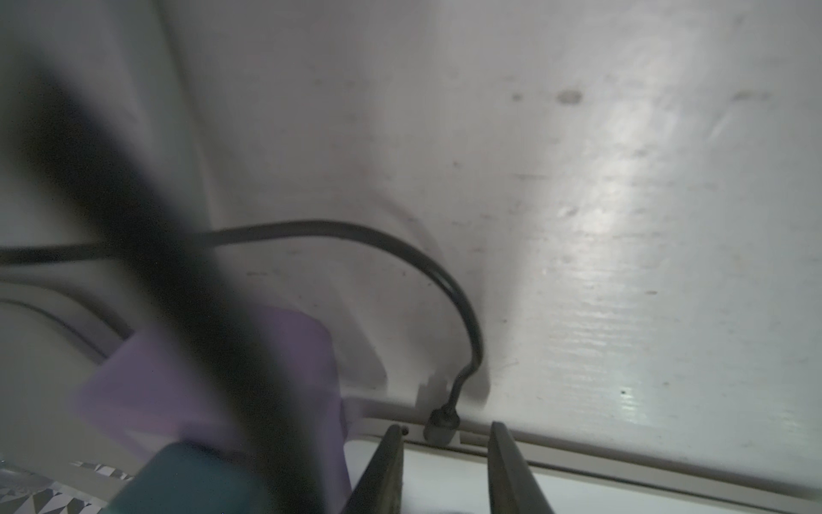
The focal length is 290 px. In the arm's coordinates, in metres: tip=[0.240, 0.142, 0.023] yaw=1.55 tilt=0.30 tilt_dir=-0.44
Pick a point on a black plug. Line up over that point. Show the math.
Black plug: at (443, 422)
Going straight down, the gripper lands at: (425, 394)
Error right in the picture ≈ 0.007 m
Error up in the picture ≈ -0.001 m
Picture right, in the arm's axes = (cos(yaw), sin(yaw)) = (cos(1.55), sin(1.55)) = (0.021, 1.000)
Picture up, in the arm's axes = (-sin(yaw), cos(yaw)) = (-1.000, 0.021)
Move = error right · picture right + error up · picture up = 0.007 · (0.021, 1.000) + (-0.001) · (-1.000, 0.021) = (0.001, 0.007) m
Goal = tip + move = (0.240, 0.142) + (0.001, 0.007) = (0.241, 0.149) m
Length of the move = √(0.001² + 0.007²) = 0.007 m
Lined up to begin with (within 0.02 m)? 0.007 < 0.02, so yes
